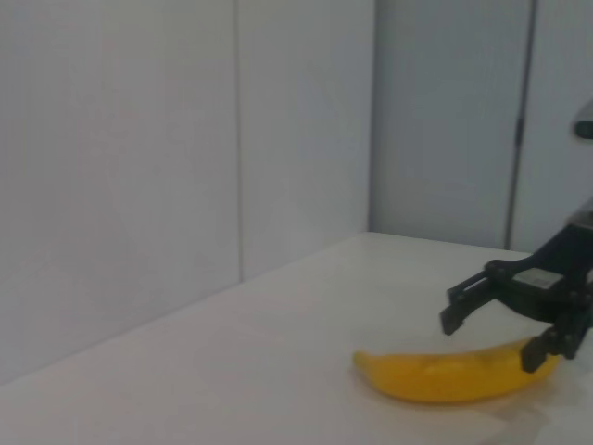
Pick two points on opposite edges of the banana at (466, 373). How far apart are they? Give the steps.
True size ≈ 16.4 cm
Opposite edges: (366, 380), (553, 368)
Size in pixels = √((553 − 366)² + (380 − 368)²) = 187 px
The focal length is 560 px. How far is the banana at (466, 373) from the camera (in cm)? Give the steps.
Distance = focal length × true size / size in pixels = 560 × 16.4 / 187 = 49.1 cm
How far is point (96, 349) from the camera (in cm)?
55.1
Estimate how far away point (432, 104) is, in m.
0.940
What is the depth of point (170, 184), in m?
0.613
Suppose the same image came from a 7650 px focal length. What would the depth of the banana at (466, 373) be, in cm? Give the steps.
Distance = focal length × true size / size in pixels = 7650 × 16.4 / 187 = 670.9 cm
